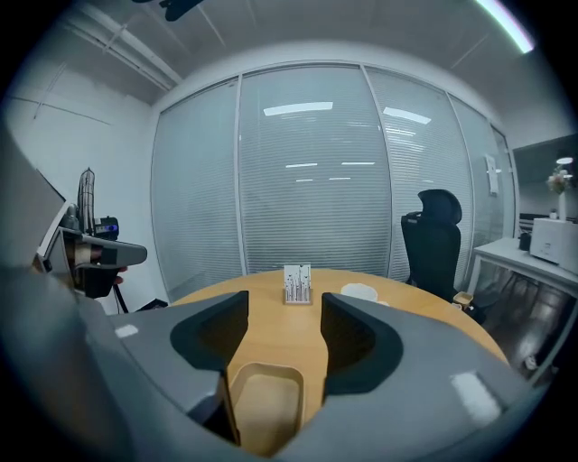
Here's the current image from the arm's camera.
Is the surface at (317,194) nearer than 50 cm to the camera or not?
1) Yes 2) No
2)
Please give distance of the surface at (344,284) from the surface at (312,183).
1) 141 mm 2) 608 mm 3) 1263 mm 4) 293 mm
2)
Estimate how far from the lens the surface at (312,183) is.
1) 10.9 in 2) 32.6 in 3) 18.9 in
2)
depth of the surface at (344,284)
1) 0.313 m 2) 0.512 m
2)
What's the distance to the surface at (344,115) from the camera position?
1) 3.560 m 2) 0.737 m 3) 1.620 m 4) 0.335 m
2)
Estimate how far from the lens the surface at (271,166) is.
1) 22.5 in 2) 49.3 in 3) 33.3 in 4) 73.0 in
3)
